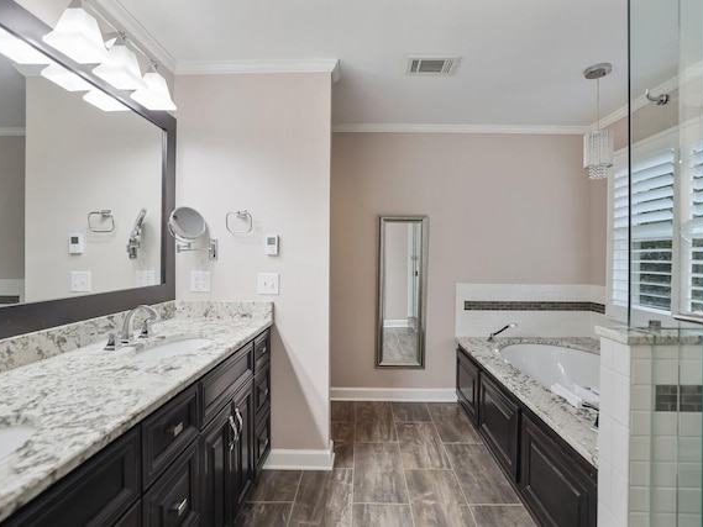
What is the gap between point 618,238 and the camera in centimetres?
269

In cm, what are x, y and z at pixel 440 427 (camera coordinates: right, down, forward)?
(72, 132, 258)

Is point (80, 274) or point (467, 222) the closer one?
point (80, 274)

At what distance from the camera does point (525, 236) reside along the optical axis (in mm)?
3031

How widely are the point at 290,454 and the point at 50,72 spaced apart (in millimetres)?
2308

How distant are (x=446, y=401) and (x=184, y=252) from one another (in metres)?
2.57

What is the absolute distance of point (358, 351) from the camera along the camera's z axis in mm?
3085

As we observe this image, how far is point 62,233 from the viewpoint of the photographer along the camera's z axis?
145 centimetres

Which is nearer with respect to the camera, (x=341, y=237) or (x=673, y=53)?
(x=673, y=53)

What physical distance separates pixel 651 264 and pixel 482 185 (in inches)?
80.6

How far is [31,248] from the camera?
1.32m

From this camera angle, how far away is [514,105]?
8.47 ft

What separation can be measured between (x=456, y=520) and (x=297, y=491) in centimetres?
89

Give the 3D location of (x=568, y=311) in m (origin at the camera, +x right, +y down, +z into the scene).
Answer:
(2.09, 0.46, 3.02)

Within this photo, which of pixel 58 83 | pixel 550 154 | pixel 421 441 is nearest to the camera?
pixel 58 83

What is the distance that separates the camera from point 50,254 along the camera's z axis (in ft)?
4.58

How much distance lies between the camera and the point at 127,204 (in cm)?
181

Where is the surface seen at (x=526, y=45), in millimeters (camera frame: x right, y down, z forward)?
(1031, -1280, 1853)

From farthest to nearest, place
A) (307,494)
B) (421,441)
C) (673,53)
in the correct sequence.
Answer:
(421,441), (307,494), (673,53)

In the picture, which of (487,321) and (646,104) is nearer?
(646,104)

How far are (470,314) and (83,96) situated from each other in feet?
10.1

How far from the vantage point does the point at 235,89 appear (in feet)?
7.01

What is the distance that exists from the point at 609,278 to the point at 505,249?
0.89 m
